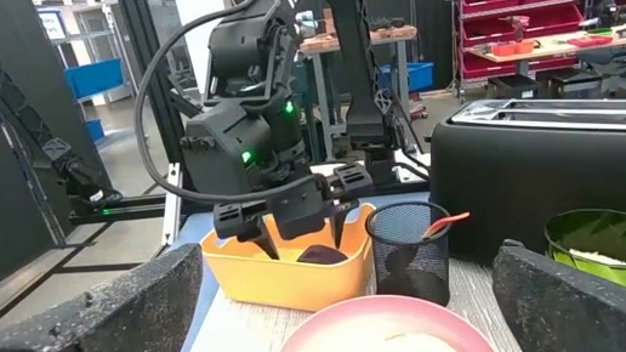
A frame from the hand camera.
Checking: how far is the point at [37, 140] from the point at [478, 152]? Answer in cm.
71.8 centimeters
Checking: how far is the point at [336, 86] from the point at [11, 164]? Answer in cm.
216.5 centimeters
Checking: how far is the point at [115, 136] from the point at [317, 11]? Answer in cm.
223.3 centimeters
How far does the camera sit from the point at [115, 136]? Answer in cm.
371.0 centimeters
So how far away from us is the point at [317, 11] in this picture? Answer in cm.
295.5 centimeters
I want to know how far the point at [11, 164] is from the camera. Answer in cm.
229.8 centimeters
